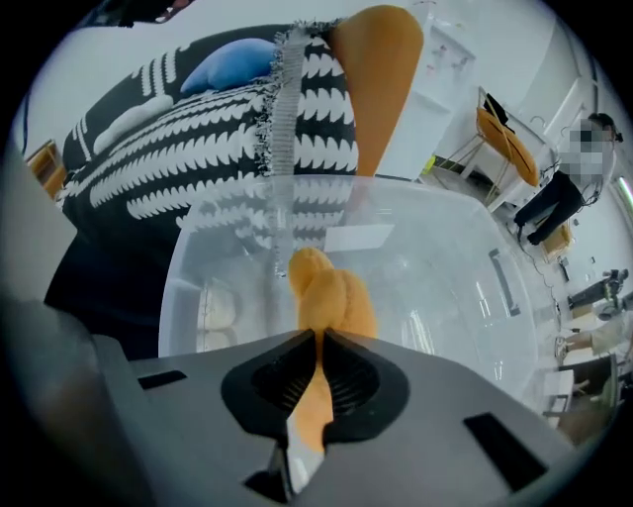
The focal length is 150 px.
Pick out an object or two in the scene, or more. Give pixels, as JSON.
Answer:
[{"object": "orange pillow", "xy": [331, 292]}]

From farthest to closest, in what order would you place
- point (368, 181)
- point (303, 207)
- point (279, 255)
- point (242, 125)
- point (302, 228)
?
point (279, 255) → point (302, 228) → point (303, 207) → point (368, 181) → point (242, 125)

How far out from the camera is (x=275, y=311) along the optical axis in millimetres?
382

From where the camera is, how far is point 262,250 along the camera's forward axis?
34.2 cm

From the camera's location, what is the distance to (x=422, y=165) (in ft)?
2.25

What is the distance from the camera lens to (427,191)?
0.25 meters

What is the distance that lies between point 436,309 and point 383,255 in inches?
10.92

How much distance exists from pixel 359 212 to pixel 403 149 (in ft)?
2.10

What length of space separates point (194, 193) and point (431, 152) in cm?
100.8

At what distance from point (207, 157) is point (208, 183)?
0.138 feet

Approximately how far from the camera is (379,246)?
0.39 metres

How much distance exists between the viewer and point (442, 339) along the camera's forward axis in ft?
1.22

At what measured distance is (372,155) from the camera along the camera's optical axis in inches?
9.01

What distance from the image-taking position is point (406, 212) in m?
0.29

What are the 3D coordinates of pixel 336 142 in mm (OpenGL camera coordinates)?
(21, 156, -177)

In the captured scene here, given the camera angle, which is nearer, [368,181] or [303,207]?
[368,181]

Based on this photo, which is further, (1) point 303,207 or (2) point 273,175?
(1) point 303,207

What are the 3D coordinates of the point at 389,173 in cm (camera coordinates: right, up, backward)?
(38.2, 46.0, -74.3)
